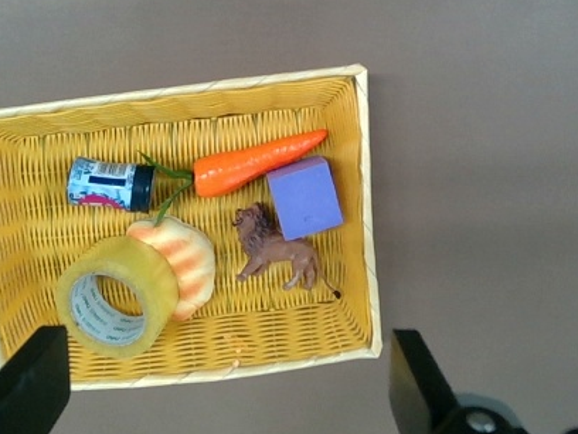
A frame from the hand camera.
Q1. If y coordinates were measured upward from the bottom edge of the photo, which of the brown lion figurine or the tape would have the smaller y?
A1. the tape

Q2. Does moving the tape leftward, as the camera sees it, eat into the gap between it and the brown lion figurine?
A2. no

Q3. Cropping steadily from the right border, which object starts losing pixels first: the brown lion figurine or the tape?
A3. the brown lion figurine

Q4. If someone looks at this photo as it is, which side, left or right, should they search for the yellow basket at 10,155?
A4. left

